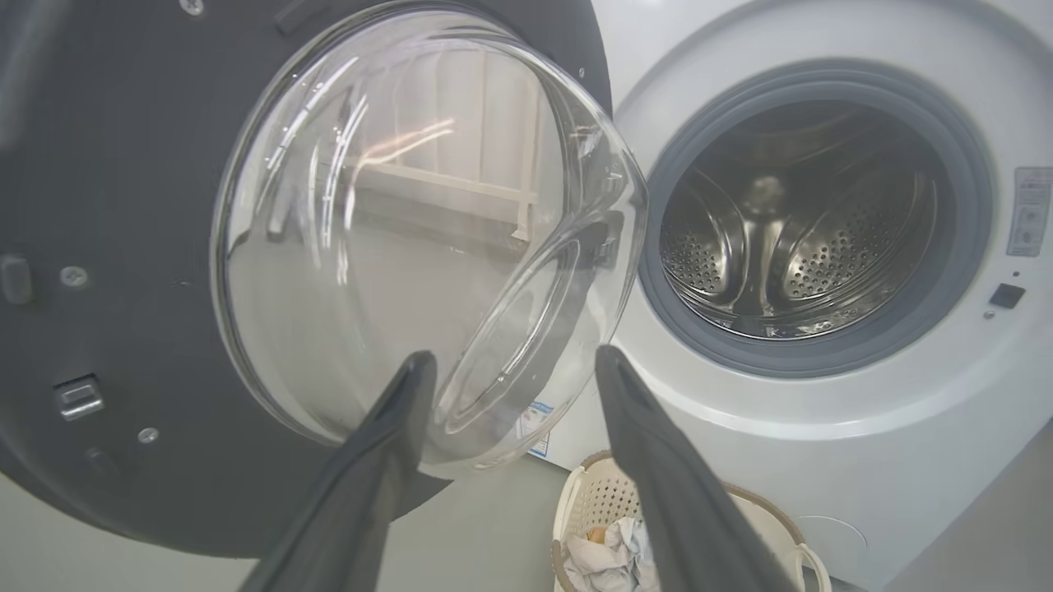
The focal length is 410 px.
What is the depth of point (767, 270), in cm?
71.0
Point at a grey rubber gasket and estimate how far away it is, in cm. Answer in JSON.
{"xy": [865, 83], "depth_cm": 33.5}
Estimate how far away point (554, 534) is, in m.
0.439
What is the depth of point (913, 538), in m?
0.464
